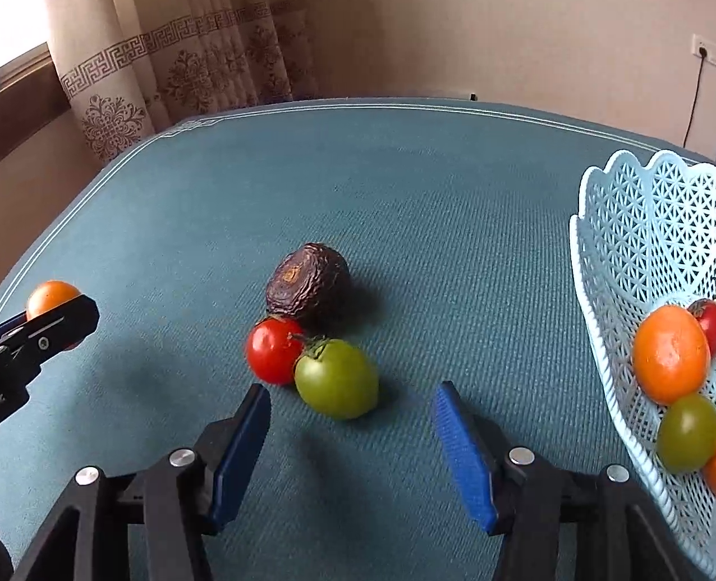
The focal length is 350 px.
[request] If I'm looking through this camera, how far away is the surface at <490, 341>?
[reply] Seen from the camera, the surface at <490, 341> lies at a depth of 0.140 m.
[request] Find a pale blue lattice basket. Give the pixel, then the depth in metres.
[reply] <630, 245>, 0.133 m
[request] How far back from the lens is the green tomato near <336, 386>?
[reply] The green tomato near <336, 386> sits 0.112 m from the camera.
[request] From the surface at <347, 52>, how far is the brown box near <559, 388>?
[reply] I can't see the brown box here.
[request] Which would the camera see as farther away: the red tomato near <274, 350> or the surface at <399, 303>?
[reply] Comparing the red tomato near <274, 350> with the surface at <399, 303>, the object at greater depth is the surface at <399, 303>.
